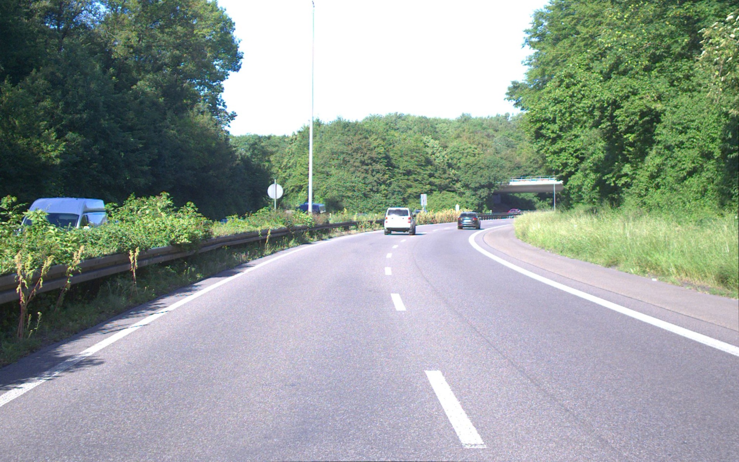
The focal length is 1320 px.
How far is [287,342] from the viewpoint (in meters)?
15.4

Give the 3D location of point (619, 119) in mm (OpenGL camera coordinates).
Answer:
(11631, 4878, -60840)

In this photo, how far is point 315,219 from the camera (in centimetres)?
6537

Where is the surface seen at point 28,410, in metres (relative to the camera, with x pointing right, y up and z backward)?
(-2.57, -1.39, -9.99)

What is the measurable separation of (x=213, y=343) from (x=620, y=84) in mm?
43014

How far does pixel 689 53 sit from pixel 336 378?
47.9 meters

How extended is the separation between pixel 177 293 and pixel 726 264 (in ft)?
35.4

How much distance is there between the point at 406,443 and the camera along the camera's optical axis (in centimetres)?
888

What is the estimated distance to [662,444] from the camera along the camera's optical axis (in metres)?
9.07

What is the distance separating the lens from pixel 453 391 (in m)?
11.4

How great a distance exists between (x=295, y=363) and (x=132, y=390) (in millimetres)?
2555

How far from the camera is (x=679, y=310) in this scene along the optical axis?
21.4 meters

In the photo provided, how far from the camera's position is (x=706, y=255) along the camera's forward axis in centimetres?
2985

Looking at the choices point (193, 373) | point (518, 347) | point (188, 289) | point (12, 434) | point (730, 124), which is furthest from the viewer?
point (730, 124)

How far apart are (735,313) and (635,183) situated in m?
42.8

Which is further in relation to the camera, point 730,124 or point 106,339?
point 730,124

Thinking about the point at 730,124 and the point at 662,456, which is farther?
the point at 730,124

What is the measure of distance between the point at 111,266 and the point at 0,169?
2131 inches

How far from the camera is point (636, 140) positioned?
58919 millimetres

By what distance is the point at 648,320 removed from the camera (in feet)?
64.2

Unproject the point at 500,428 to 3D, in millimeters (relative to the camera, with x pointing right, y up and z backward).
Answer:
(970, -1455, -9547)

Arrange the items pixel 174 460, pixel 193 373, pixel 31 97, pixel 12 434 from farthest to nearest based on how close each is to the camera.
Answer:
1. pixel 31 97
2. pixel 193 373
3. pixel 12 434
4. pixel 174 460

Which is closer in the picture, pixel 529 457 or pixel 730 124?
pixel 529 457
